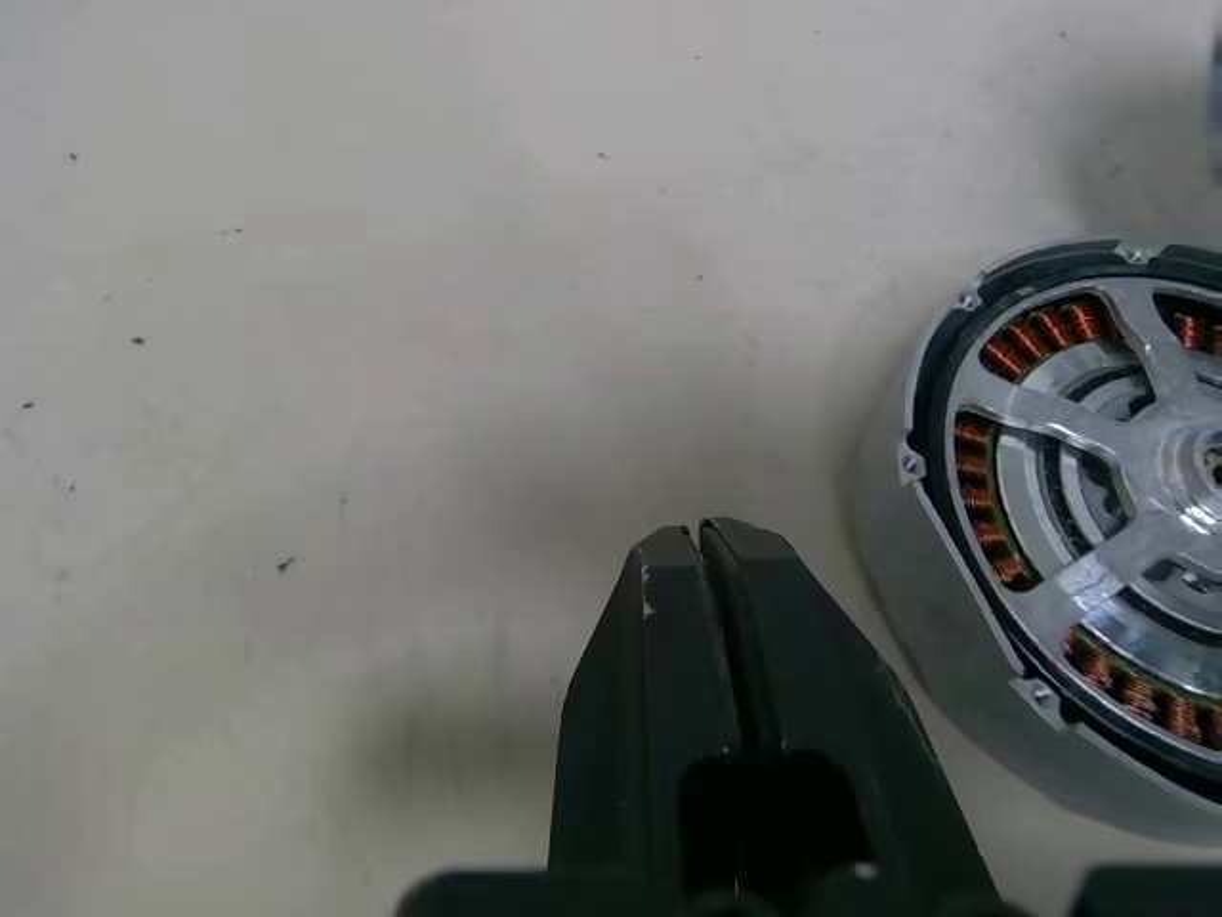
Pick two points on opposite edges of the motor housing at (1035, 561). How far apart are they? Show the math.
True span ≈ 8.7 cm
Edge pixels: (1035, 249), (1035, 786)
Span in pixels = 786 - 249 = 537 px
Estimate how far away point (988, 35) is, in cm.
18.6
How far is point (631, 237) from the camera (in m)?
0.149
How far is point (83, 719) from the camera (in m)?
0.106
